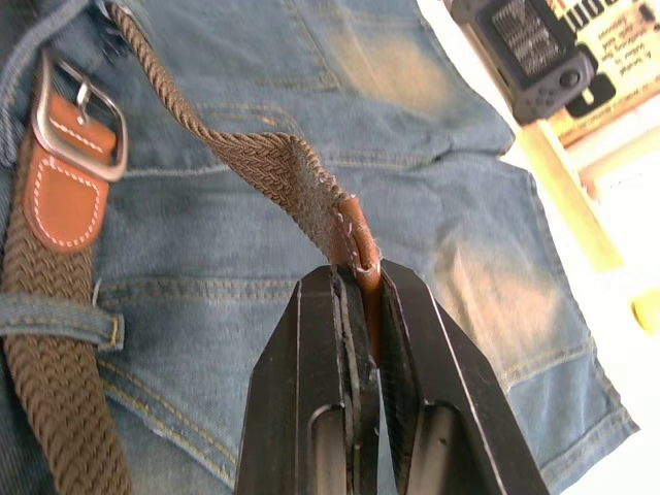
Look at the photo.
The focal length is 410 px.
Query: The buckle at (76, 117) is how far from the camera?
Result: 15.8 centimetres
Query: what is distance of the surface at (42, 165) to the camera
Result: 14.3 centimetres
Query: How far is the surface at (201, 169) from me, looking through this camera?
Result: 21.1 centimetres
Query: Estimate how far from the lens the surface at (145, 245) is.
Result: 17.8 centimetres
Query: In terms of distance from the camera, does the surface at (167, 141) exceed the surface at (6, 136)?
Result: yep
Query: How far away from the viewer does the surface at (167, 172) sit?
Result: 20.0 centimetres
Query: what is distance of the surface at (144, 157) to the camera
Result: 19.5 centimetres
